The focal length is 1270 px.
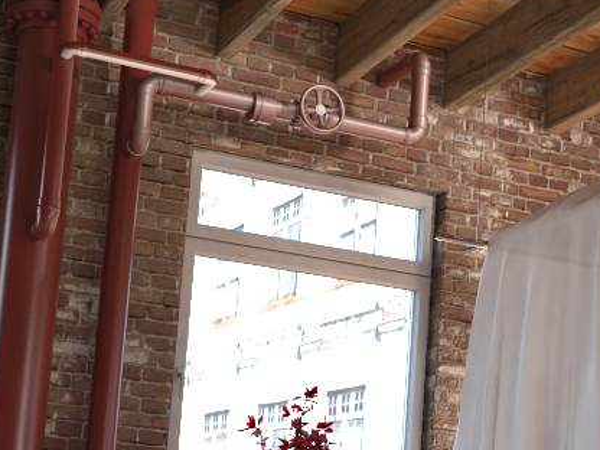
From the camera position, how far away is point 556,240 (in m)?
4.21

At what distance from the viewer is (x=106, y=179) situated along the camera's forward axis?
544 centimetres

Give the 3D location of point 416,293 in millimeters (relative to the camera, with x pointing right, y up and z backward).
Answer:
(553, -329, -6091)

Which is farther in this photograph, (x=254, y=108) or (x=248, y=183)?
(x=248, y=183)

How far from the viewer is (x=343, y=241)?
598cm

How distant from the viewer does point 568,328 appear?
13.5ft

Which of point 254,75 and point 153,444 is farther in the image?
point 254,75

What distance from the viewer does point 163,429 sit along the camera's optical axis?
5.33 metres

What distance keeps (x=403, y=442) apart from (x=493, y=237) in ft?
5.44

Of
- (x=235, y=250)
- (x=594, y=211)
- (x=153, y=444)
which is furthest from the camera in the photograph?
(x=235, y=250)

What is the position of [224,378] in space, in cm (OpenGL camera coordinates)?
(-33, -68, -559)

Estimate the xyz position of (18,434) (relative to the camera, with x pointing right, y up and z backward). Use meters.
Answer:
(-1.07, -0.79, -4.75)

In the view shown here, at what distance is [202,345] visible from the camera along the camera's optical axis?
5576 mm

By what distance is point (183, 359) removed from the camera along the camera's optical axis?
217 inches

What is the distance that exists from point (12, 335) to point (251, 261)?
4.24ft

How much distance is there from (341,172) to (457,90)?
691 mm

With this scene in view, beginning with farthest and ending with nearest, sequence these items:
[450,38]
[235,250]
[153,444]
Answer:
[450,38] → [235,250] → [153,444]

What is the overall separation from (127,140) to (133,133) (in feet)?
0.21

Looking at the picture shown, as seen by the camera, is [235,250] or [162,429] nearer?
[162,429]

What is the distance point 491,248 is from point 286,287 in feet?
4.79

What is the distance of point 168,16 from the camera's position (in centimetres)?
571

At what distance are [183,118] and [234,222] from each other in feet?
1.68

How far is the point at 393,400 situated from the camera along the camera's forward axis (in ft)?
19.4
